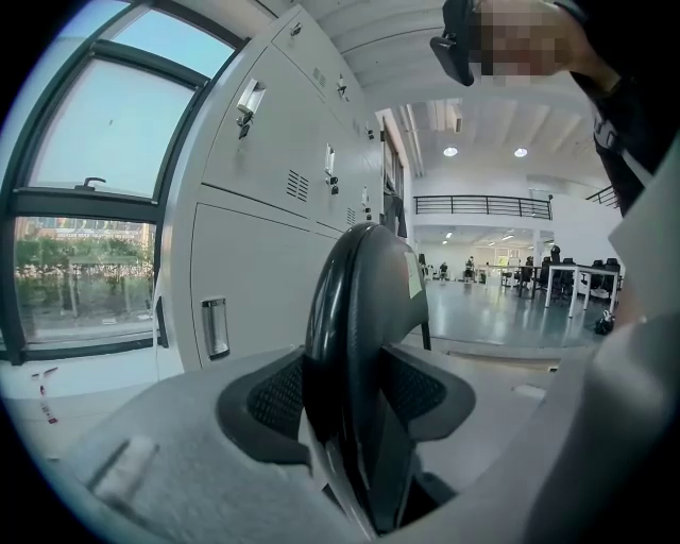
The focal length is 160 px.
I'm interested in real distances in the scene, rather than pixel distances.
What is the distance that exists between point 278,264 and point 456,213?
7.500 meters

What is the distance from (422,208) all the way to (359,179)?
7046mm

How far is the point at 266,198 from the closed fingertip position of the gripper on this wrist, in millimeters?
295

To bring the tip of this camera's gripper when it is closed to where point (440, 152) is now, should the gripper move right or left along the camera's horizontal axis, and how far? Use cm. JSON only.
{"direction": "right", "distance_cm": 392.7}

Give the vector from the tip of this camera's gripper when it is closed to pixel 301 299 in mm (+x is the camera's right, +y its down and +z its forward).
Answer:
(-113, 29, 278)

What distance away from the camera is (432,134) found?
421.0 centimetres

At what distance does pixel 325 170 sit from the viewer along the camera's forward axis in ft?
1.427

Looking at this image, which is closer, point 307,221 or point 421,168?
point 307,221

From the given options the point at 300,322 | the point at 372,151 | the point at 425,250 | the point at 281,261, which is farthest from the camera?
the point at 425,250

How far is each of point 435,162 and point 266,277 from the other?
8.192 m

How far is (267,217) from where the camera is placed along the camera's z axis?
286 millimetres

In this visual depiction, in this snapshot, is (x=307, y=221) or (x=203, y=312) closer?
(x=203, y=312)

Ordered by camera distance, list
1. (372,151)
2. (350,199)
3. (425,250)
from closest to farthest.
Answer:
(350,199) → (372,151) → (425,250)

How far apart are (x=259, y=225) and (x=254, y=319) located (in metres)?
0.176

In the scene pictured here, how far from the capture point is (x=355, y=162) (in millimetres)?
602

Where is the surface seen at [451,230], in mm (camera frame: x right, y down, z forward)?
(4701, -1578, 6175)

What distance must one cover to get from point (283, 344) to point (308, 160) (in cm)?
45.8

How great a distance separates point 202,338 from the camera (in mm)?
186

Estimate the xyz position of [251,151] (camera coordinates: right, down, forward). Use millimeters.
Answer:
(-168, -209, 232)

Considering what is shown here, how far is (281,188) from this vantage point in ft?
1.007

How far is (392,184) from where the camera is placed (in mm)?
3991

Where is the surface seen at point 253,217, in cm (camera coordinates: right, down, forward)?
(-16.2, -8.8, 26.0)

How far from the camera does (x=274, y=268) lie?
313 mm

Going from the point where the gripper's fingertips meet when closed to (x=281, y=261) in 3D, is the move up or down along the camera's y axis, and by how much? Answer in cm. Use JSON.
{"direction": "up", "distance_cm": 6.2}

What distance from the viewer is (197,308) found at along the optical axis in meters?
0.183

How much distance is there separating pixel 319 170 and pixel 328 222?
0.153 meters
